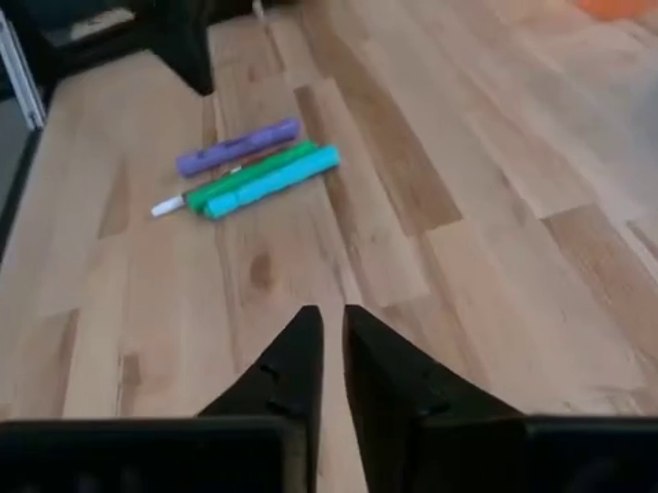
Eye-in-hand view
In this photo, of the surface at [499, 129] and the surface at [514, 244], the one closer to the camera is the surface at [514, 244].
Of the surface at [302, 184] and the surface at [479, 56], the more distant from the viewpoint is the surface at [479, 56].
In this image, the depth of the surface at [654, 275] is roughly 27.8cm.
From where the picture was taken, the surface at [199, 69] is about 36.2cm away.
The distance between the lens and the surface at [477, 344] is 27.2cm.
